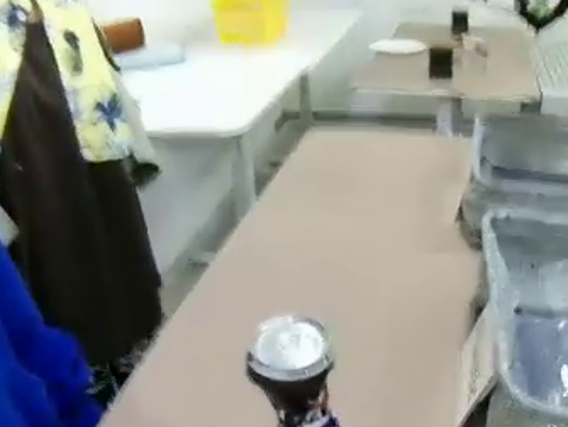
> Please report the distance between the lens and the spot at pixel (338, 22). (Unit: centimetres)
249.5 cm
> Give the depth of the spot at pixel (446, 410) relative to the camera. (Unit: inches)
18.7 in
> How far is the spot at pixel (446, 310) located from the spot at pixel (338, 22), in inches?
82.8 in
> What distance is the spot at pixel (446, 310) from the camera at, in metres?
0.596 m
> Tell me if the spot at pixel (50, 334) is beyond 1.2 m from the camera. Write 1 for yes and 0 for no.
0
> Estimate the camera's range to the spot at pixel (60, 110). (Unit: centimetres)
91.3 cm
